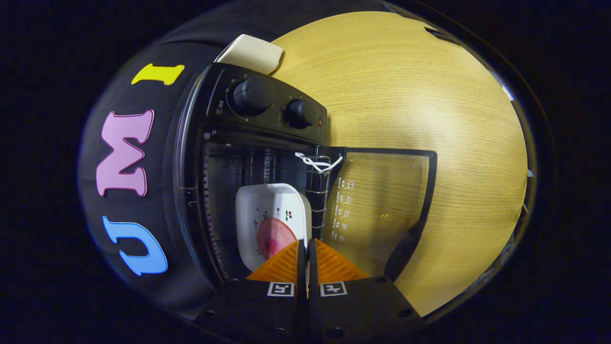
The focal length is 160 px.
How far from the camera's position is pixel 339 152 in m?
0.184

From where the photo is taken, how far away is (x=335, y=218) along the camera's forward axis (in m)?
0.238

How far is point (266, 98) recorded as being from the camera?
4.26 inches

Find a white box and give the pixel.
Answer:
[250, 52]

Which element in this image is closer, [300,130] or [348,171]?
[300,130]

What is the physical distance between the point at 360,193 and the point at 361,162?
0.167 feet

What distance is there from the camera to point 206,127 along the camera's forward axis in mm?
88

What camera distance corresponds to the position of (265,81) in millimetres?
104

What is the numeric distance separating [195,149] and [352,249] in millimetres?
254

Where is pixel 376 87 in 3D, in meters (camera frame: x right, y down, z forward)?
(0.105, -0.162, 0.189)

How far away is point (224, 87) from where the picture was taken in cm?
8.7

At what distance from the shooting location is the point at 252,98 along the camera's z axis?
3.87 inches

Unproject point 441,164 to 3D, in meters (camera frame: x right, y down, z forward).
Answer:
(0.171, -0.021, 0.149)

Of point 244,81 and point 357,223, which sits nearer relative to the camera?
point 244,81

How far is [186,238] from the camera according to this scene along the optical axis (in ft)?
0.282

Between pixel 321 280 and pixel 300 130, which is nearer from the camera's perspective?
pixel 321 280

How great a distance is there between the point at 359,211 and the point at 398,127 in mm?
149
